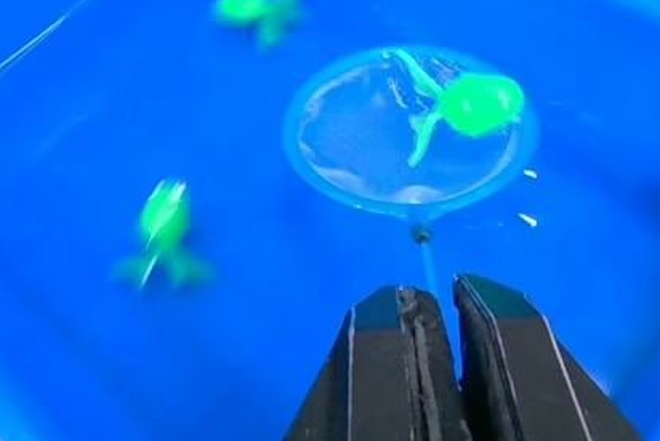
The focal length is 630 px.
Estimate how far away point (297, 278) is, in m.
0.20
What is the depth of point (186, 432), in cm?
18.4
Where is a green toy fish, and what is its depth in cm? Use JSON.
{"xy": [244, 7], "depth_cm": 26.3}
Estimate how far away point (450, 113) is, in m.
0.19
